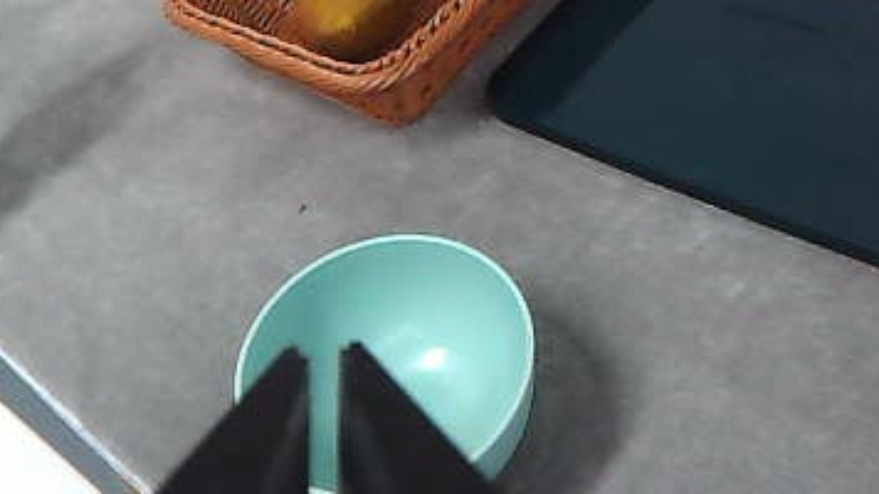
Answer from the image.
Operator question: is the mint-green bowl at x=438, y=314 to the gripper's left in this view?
No
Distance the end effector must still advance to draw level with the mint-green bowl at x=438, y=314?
Estimated 12.2 inches.
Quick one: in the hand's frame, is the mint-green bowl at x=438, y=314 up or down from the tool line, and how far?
Shift 7.1 inches down.
